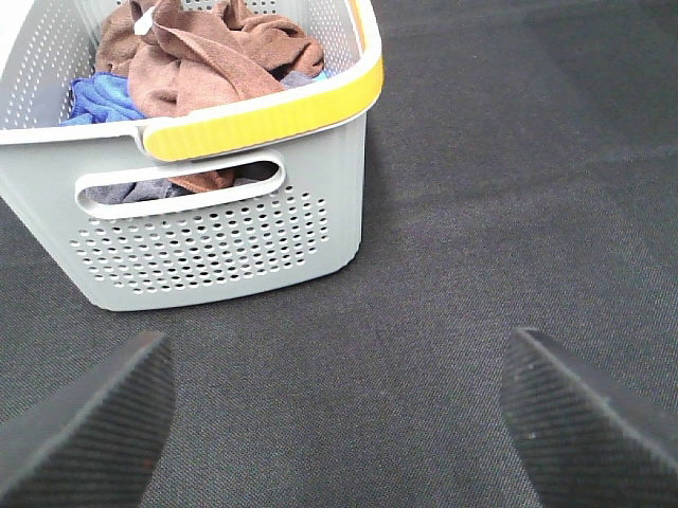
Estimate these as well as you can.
Operator: Work out how far the bright blue cloth at (x=101, y=98) is from the camera's viewpoint.
Robot: roughly 472mm
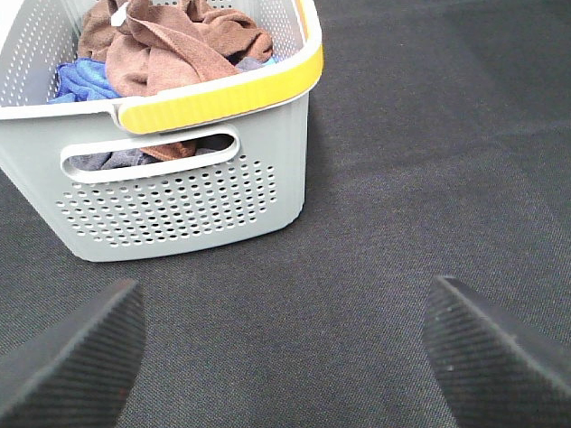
Operator: Work out how far the towel at (x=169, y=50) is from the camera's viewpoint.
Robot: roughly 411mm
